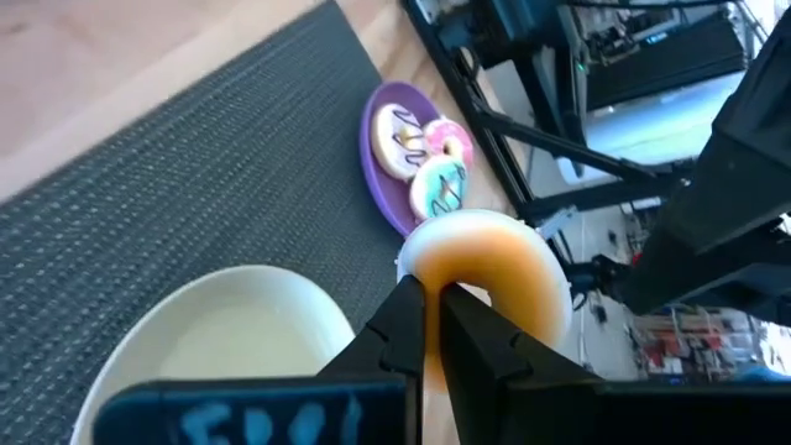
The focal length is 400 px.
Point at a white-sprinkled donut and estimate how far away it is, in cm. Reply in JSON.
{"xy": [397, 131], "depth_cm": 46.9}
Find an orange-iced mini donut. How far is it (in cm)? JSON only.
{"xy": [473, 247], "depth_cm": 10.4}
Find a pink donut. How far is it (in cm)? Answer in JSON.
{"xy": [449, 141], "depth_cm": 52.7}
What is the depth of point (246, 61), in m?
0.380
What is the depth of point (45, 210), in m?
0.220
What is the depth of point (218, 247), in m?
0.298
